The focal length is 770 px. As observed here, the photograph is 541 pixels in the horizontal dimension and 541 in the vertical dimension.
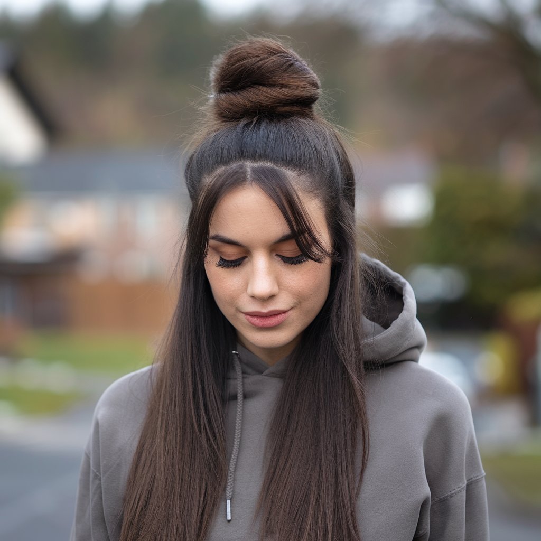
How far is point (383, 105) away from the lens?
1188cm

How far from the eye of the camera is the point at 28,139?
3719 cm

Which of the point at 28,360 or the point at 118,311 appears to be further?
the point at 118,311

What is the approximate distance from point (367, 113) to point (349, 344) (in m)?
12.2

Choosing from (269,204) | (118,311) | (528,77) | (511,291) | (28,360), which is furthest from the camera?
(118,311)

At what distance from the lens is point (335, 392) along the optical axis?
6.49 ft

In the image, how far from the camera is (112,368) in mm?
17672

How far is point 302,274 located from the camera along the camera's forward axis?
1.88 m

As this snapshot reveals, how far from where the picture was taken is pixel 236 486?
1938 mm

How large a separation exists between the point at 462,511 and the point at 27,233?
32.8 m

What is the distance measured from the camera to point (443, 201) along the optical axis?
921 inches

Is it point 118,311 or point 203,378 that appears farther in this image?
point 118,311

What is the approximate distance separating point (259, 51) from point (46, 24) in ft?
177

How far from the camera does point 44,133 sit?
3794cm

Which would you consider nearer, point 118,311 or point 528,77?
point 528,77

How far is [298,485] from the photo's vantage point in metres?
1.89

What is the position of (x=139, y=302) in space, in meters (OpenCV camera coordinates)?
(-4.47, 1.09, 26.38)

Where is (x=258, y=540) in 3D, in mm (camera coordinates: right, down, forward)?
(-28, 648, 1852)

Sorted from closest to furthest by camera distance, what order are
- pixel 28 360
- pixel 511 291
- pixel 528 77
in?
pixel 528 77 < pixel 28 360 < pixel 511 291

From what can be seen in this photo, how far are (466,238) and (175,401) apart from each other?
21710 mm

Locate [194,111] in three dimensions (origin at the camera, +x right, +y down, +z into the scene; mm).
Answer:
(-227, -476, 2314)

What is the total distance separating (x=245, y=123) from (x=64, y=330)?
86.5ft

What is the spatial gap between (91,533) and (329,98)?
4.47 ft
